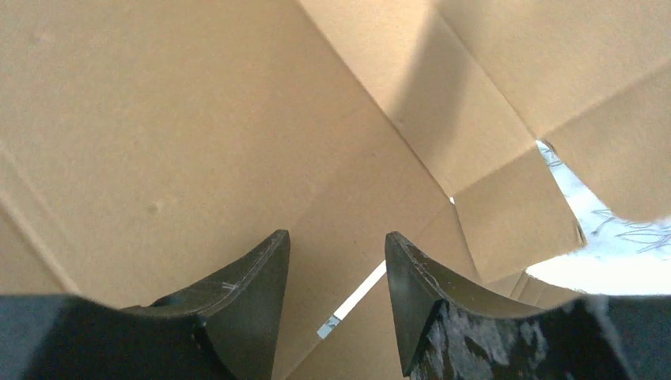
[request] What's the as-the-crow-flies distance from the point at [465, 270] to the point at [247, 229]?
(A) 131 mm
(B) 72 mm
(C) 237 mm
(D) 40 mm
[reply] A
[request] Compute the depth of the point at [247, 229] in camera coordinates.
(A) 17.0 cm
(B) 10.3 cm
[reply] A
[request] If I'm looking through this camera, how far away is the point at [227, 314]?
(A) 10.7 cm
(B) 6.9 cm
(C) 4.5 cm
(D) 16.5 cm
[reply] B
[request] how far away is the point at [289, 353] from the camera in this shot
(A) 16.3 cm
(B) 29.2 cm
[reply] A
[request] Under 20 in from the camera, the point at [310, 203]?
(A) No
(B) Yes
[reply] B
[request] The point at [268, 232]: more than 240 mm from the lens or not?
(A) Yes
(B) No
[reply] B
